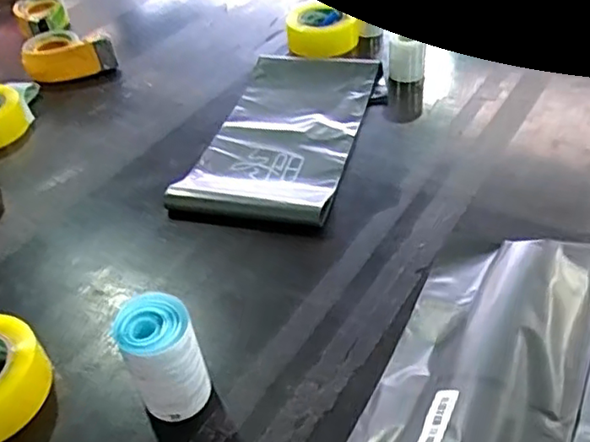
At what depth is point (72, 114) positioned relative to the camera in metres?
0.99

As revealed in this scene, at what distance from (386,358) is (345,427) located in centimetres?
8.4

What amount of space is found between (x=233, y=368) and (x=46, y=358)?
18.4cm

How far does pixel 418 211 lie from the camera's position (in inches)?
29.69

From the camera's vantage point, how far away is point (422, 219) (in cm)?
74.3

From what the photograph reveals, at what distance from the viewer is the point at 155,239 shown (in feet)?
2.54

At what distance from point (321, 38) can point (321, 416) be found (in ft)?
2.43

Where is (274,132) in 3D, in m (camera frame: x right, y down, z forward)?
(-0.030, -0.130, 0.912)

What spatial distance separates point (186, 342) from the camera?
1.723ft

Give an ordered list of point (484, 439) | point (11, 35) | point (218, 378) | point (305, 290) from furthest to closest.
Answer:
point (11, 35) > point (305, 290) > point (218, 378) > point (484, 439)

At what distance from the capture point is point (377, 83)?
3.187ft

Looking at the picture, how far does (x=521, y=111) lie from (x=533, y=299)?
42.7cm

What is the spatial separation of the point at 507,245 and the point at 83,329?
1.460ft

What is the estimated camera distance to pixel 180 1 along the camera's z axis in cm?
129.3

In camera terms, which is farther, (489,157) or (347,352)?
(489,157)

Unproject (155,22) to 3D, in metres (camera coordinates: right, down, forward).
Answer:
(-0.278, -0.396, 1.241)

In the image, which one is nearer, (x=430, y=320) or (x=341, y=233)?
(x=430, y=320)

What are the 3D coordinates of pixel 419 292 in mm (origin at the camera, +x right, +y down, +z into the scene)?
(130, 75, 654)

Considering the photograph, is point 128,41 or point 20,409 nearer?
point 20,409

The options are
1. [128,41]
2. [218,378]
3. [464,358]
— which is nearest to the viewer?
[464,358]

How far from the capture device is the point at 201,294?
68.8 cm

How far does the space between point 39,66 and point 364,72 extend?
0.55 meters

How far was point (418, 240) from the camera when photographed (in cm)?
71.9
